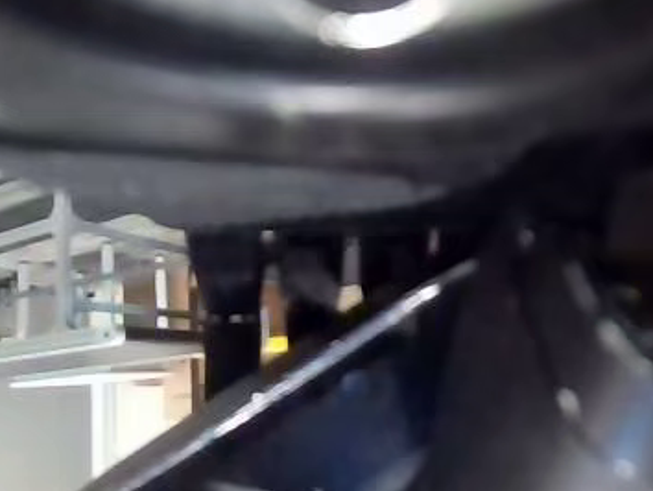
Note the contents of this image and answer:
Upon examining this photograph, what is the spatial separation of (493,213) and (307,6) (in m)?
0.031

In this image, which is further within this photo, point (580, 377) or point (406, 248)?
point (406, 248)

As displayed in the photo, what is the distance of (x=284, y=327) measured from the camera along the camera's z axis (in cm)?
12.0

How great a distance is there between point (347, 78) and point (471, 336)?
33 mm

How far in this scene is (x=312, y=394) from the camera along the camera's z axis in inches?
3.52

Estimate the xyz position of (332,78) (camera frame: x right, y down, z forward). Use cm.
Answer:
(0.1, -1.4, 5.1)

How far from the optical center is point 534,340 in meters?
0.052

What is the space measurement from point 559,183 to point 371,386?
47 millimetres

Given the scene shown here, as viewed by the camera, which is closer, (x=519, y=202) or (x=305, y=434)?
(x=519, y=202)

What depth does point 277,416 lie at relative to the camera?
3.66 inches

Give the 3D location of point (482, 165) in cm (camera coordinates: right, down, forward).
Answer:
(1.5, -0.7, 5.5)

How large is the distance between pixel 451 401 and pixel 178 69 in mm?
49

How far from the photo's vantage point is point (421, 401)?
8.7 cm

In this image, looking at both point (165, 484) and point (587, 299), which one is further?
point (165, 484)

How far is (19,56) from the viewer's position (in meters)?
0.051

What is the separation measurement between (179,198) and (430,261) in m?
0.043

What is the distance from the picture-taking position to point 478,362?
0.063 m

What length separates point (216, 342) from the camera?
117mm

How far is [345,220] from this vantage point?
0.320 feet

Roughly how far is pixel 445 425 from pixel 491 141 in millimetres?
37

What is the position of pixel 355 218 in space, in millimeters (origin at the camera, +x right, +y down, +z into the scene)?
(5, -4, 93)
